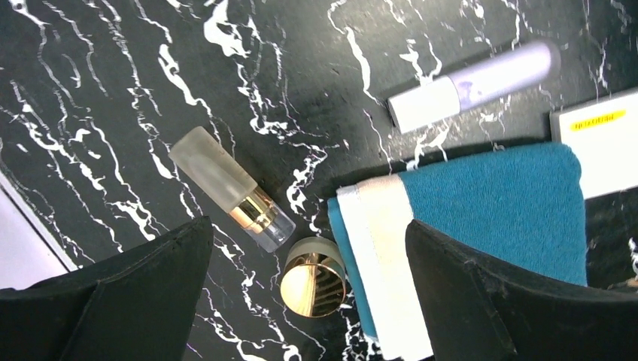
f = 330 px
the perfume bottle at column 198, row 154 sideways distance from gripper	Left by 9 cm
the perfume bottle at column 198, row 154 along-axis distance ahead of gripper	10 cm
